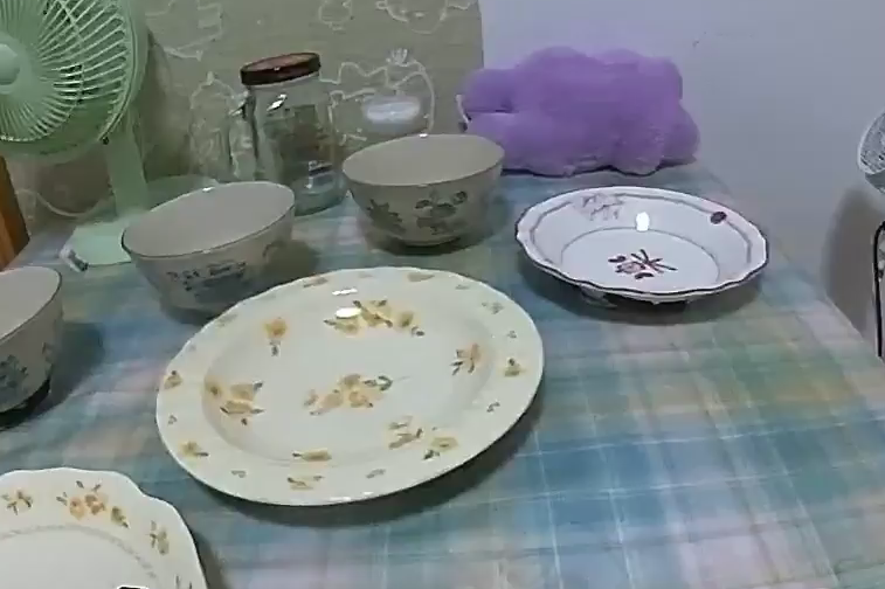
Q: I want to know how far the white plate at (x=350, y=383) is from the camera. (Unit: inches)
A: 15.7
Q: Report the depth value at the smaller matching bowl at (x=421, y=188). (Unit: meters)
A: 0.474
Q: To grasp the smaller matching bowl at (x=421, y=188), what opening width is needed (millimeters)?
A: 104
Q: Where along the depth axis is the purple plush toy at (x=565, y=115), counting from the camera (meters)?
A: 0.626
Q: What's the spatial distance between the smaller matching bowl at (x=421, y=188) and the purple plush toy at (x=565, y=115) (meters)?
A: 0.226
